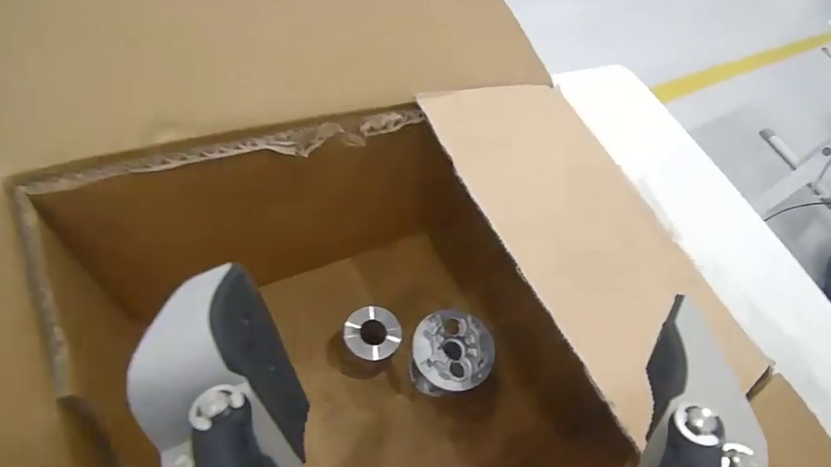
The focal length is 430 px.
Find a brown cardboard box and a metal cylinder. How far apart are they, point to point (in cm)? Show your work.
Brown cardboard box: at (186, 109), depth ~ 19.0 cm
Metal cylinder: at (452, 345), depth ~ 29.6 cm
Offset in the image plane ~ 17.2 cm
Depth offset = 29.6 - 19.0 = 10.6 cm
Total distance = sqrt(offset in the image plane**2 + depth offset**2) = sqrt(17.2**2 + 10.6**2) = 20.2 cm
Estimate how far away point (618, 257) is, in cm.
24.1
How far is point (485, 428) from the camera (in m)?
0.331
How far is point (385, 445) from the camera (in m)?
0.301
